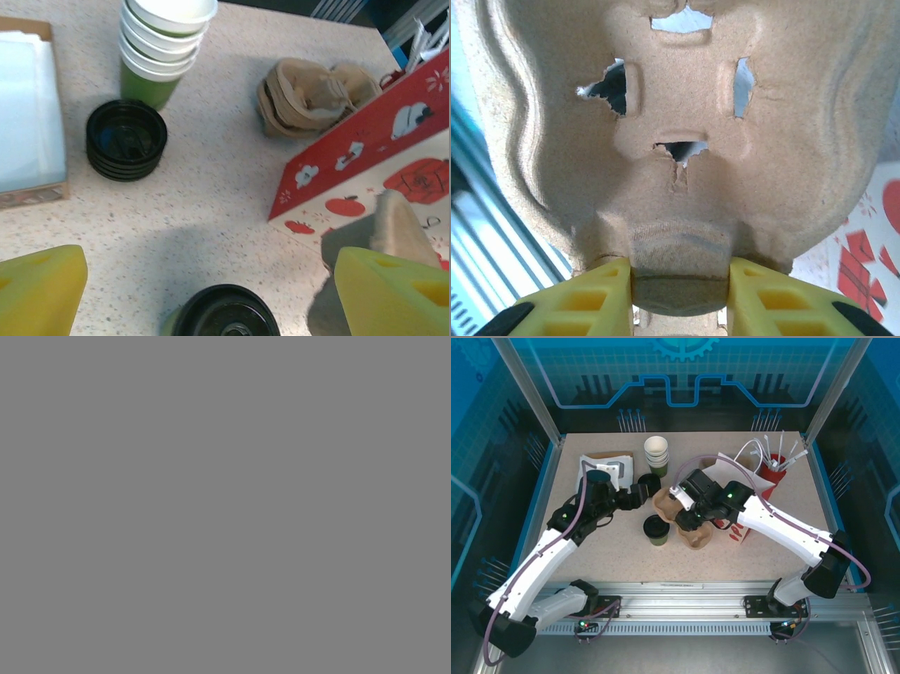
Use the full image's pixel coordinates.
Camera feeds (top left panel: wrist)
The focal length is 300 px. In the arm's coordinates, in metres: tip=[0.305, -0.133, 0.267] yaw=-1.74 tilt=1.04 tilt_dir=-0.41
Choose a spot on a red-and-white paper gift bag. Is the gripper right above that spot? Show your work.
Red-and-white paper gift bag: pixel (359, 146)
Going straight down, the gripper lands at: (118, 302)
Offset right in the picture: about 0.205 m
Offset up in the picture: about 0.143 m
Picture right, in the arm's axes = (cos(yaw), sin(yaw)) = (cos(-1.74), sin(-1.74)) = (-0.168, -0.986)
Picture up, in the arm's axes = (-sin(yaw), cos(yaw)) = (0.986, -0.168)
Move = offset right * picture right + offset up * picture up = 0.205 * (-0.168, -0.986) + 0.143 * (0.986, -0.168) = (0.107, -0.226) m
New position = tip + move = (0.305, -0.133) + (0.107, -0.226) = (0.412, -0.359) m
Length of the move = sqrt(0.107^2 + (-0.226)^2) = 0.250 m
Lined up (within 0.02 m)? 0.250 >= 0.02, so no
